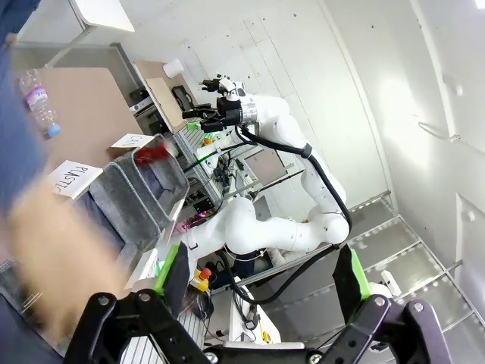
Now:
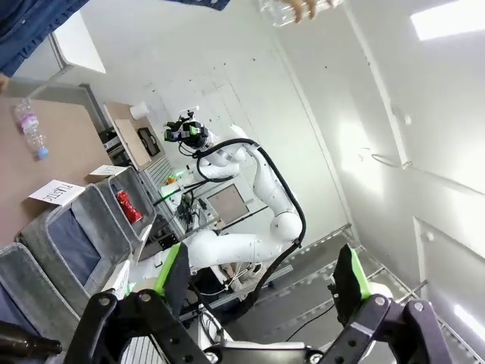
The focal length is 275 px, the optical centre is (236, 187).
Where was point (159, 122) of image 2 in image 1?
[195, 79]
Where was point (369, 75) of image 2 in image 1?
[419, 38]
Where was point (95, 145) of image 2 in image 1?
[119, 112]
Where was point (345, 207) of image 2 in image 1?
[386, 173]
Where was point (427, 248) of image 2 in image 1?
[466, 227]
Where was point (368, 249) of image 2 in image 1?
[406, 219]
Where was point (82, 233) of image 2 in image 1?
[103, 218]
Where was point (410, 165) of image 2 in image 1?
[458, 139]
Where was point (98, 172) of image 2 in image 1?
[122, 144]
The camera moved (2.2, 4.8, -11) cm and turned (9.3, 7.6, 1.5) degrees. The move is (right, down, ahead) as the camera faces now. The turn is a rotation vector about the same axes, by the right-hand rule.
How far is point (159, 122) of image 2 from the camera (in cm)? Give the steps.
Match in image 1: (195, 79)
Lens distortion: too large to triangulate
Depth ≈ 301.5 cm
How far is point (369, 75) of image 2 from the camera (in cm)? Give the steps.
Match in image 1: (419, 38)
Lens distortion: too large to triangulate
Depth ≈ 176.9 cm
